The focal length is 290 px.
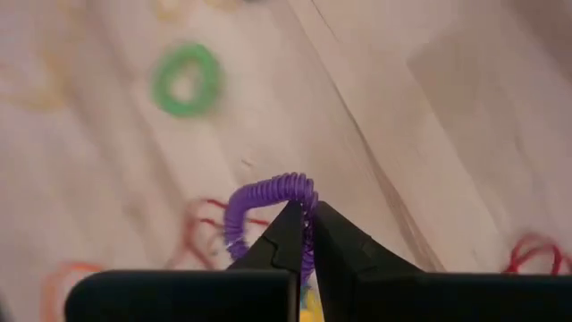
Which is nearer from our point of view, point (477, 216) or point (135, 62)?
point (477, 216)

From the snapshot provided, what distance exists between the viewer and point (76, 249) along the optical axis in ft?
0.769

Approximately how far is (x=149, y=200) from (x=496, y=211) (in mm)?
242

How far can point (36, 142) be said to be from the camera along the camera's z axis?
23.6cm

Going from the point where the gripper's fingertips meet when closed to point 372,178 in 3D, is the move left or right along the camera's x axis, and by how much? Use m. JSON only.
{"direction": "right", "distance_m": 0.049}

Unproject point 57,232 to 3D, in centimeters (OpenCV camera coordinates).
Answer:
(-18.6, 5.7, 23.7)

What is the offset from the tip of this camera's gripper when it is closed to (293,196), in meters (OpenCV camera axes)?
(-0.007, -0.006, 0.000)

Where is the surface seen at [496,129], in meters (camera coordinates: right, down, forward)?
(0.135, -0.021, 0.181)

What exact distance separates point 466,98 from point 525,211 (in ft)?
0.262

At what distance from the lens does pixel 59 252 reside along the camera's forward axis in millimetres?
237

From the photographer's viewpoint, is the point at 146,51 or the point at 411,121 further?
the point at 146,51

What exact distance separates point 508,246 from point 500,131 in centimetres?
7.4

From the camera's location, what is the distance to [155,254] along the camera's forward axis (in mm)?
223

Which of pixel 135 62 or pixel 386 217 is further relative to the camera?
pixel 135 62

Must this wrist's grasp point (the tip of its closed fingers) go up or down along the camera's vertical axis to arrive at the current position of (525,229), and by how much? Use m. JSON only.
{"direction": "down", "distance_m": 0.024}

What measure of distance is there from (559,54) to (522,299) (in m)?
0.214

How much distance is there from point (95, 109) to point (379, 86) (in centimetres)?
21.5

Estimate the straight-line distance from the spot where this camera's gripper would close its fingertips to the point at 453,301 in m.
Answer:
0.076

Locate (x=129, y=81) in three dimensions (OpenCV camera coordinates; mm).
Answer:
(-118, -62, 220)

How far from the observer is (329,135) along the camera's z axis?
7.80 inches

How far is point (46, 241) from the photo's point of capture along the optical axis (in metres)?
0.239

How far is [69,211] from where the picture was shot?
0.234 m

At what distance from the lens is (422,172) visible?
18.9cm

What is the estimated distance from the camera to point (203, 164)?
0.701 ft

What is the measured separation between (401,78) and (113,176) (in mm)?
225
